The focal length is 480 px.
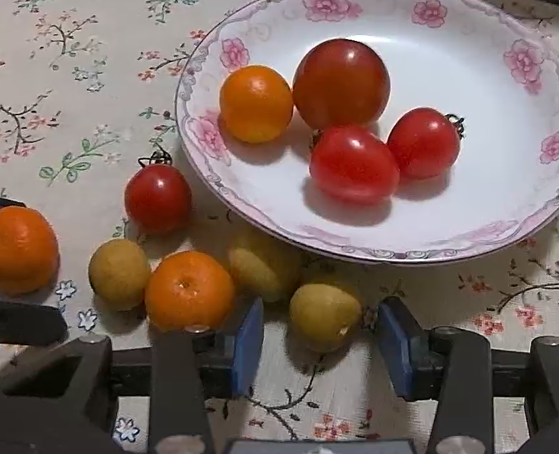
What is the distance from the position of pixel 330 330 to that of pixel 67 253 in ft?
0.389

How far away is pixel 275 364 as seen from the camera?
0.535ft

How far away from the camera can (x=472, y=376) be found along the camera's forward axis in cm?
7.6

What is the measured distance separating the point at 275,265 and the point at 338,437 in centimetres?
6.2

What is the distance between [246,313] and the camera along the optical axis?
122mm

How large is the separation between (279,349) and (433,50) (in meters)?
0.176

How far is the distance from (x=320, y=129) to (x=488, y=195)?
2.95 inches

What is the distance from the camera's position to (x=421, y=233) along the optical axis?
172 millimetres

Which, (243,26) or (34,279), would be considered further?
(243,26)

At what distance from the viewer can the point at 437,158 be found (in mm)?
177

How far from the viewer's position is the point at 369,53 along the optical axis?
185 mm

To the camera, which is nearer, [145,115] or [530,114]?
[530,114]

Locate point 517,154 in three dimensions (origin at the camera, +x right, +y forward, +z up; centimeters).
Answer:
(10.5, 19.0, 3.1)

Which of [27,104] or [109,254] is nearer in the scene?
[109,254]

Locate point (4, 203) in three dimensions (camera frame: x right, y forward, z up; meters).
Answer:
(-0.120, 0.182, 0.008)

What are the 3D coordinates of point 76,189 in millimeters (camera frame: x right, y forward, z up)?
(-97, 214, 17)

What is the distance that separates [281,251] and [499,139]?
115 mm

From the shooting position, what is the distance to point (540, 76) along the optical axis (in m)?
0.198

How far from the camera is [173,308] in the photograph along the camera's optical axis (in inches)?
6.08

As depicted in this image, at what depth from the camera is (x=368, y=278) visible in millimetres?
178

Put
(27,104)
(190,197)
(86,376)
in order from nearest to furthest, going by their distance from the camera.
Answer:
1. (86,376)
2. (190,197)
3. (27,104)

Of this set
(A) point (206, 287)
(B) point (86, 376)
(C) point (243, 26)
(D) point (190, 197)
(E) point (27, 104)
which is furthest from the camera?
(E) point (27, 104)

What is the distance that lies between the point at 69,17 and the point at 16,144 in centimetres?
12.9
